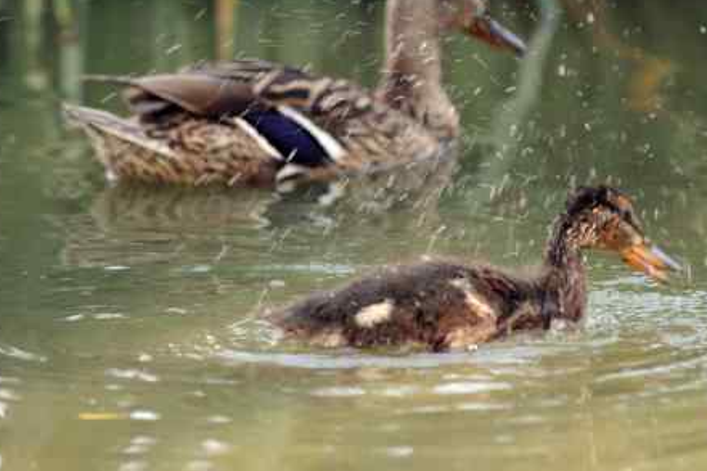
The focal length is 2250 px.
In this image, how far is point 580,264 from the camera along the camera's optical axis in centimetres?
669

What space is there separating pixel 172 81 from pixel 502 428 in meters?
3.66

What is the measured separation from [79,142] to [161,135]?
749 millimetres

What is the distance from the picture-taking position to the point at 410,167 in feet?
30.1

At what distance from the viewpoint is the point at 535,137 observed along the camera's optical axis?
9353 mm

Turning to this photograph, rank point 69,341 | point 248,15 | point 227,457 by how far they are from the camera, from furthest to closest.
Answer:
point 248,15 → point 69,341 → point 227,457

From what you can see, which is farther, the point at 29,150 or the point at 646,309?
the point at 29,150

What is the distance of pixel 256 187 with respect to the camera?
8.79 metres

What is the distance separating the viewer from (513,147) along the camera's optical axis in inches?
364

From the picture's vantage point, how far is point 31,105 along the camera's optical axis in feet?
32.7

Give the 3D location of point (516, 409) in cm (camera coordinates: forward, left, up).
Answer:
(561, -41, -43)

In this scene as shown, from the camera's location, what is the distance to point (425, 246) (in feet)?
24.9

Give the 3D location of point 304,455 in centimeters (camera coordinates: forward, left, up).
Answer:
(525, 11, -51)

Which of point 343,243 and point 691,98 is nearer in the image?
point 343,243

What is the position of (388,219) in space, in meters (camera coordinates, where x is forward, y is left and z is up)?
(8.12, -0.12, 0.06)

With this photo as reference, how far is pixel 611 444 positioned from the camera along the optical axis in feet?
17.5

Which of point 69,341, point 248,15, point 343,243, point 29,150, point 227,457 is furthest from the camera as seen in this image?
point 248,15

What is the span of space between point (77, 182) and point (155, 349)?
8.33 ft

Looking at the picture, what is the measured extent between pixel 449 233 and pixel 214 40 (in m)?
3.82

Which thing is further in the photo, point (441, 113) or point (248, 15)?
point (248, 15)

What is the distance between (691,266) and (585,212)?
0.57m

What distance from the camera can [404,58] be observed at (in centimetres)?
983

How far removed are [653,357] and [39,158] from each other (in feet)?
11.6
